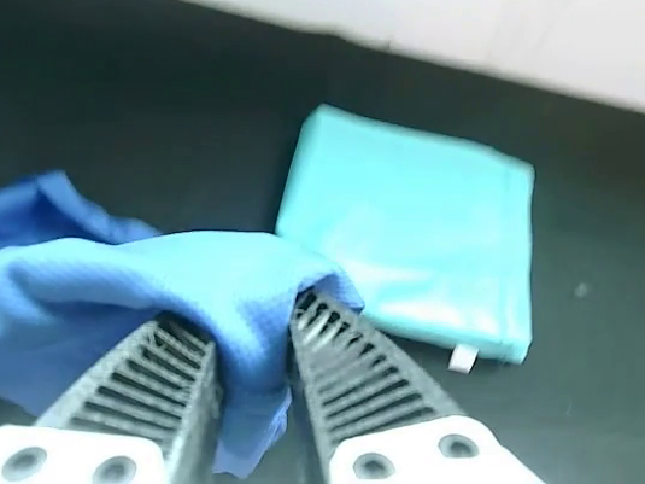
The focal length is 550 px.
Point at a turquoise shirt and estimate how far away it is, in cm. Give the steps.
Pixel: (415, 232)
Endpoints: (280, 209), (530, 273)
Size in pixels = √((530 - 280)² + (273 - 209)²) = 258 px
Physical size ≈ 17.5 cm
Distance = focal length × physical size / size in pixels = 550 × 17.5 / 258 = 37.3 cm
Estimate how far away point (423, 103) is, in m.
0.455
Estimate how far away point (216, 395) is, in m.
0.103
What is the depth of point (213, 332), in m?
0.105
